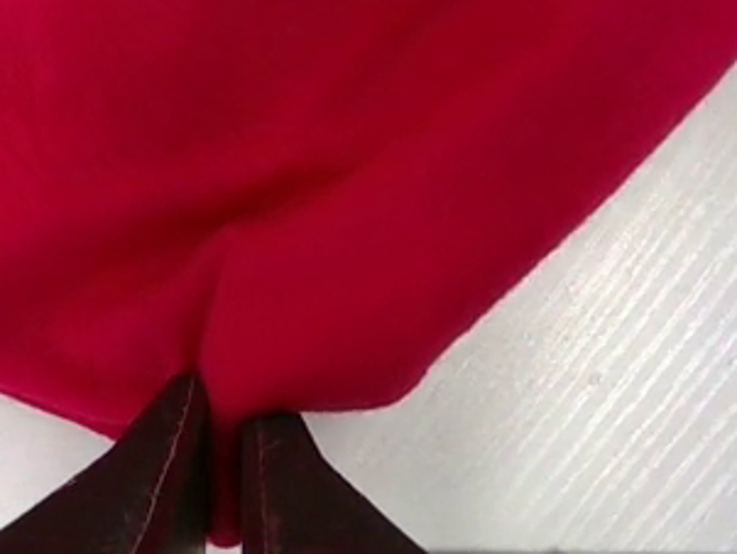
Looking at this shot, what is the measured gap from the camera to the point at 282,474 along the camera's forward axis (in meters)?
0.101

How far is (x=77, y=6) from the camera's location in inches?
5.54

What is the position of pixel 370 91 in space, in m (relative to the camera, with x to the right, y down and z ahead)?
(0.000, -0.029, 0.150)

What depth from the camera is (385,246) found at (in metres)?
0.147

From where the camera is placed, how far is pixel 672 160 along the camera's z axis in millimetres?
164

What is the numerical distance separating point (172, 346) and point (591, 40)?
0.258ft

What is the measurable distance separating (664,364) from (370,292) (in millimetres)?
61

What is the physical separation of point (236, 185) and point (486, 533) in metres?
0.082

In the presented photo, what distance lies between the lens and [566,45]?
14.5 cm

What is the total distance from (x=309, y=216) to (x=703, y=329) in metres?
0.076

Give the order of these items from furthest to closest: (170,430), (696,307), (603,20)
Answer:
(696,307) > (603,20) > (170,430)

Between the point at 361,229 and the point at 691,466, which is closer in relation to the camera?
the point at 361,229

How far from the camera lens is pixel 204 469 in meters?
0.132

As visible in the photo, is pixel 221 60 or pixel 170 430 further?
pixel 221 60

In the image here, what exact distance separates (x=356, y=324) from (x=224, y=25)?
5.0 cm

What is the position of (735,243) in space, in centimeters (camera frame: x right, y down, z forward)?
(6.2, -0.6, 17.1)

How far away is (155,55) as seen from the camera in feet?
0.474

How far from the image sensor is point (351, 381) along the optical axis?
151 millimetres

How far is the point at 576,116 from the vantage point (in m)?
0.148

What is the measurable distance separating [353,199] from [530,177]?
27 millimetres

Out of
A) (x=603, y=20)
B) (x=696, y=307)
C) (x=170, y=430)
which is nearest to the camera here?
(x=170, y=430)

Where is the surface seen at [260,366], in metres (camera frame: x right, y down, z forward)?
(-0.016, 0.013, 0.143)
